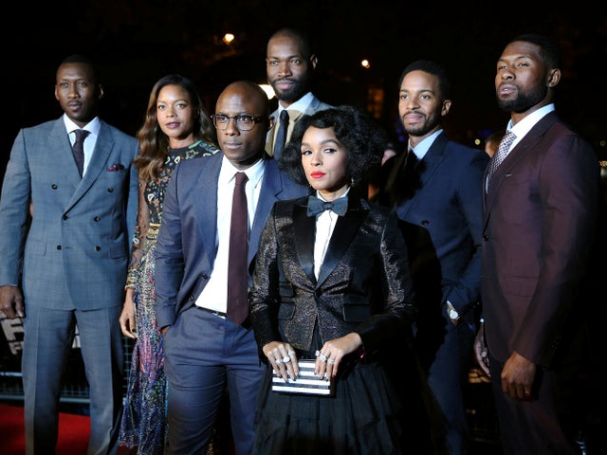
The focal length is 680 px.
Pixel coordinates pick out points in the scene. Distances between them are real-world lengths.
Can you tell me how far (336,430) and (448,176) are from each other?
1.53 m

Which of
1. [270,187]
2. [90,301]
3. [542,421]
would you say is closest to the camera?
[542,421]

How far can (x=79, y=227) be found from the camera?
4111mm

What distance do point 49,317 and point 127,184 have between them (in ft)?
3.08

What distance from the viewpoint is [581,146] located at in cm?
280

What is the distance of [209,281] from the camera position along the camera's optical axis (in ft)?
11.0

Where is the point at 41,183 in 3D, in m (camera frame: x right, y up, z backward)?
(-1.59, 0.27, -4.15)

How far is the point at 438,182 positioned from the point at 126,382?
12.8ft

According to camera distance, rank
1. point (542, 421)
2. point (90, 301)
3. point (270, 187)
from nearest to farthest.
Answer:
point (542, 421)
point (270, 187)
point (90, 301)

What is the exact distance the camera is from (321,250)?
291cm

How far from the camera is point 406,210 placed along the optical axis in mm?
3638

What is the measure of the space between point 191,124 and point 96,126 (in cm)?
63

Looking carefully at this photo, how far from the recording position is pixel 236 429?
11.2 ft

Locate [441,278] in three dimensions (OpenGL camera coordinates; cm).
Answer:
(72, -27, -357)

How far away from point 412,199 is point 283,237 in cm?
98

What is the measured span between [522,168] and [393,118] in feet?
32.3

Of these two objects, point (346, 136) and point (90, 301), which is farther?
point (90, 301)

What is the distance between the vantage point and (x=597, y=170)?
2.80 meters

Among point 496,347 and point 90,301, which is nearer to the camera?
point 496,347

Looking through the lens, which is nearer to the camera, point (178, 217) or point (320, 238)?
point (320, 238)

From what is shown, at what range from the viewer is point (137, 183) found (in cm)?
433

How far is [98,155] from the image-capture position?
420cm

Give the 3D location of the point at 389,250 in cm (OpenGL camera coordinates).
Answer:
(36, -10, -286)
